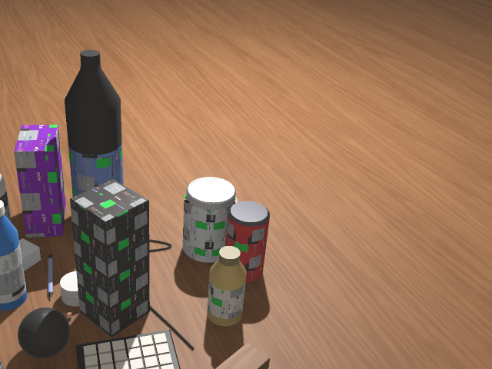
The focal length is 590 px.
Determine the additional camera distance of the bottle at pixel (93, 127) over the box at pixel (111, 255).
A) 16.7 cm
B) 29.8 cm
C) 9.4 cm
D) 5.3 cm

A

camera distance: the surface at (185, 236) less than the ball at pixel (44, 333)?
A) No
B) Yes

A

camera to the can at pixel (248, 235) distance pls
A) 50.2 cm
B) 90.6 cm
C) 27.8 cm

B

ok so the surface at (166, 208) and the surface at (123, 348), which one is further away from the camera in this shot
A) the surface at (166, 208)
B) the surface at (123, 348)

A

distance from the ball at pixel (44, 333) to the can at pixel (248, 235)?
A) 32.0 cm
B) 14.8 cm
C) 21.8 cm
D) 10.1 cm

A

